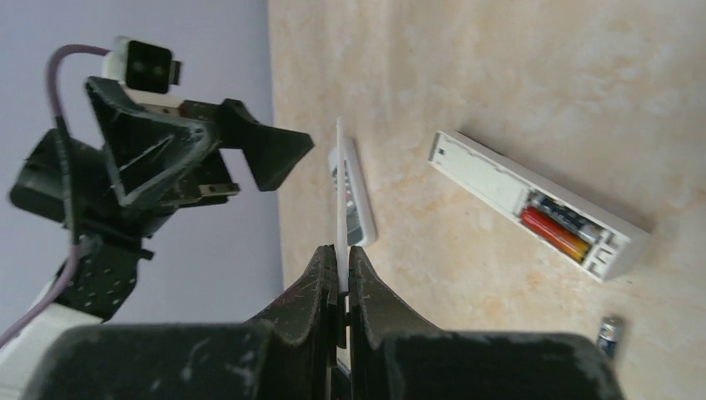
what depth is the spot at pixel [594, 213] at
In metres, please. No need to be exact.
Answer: 0.19
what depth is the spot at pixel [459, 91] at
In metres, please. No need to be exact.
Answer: 0.29
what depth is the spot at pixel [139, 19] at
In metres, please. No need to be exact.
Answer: 0.66
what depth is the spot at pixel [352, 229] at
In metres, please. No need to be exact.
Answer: 0.44
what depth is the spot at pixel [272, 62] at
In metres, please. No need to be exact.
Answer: 0.72
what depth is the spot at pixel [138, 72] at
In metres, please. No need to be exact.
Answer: 0.31
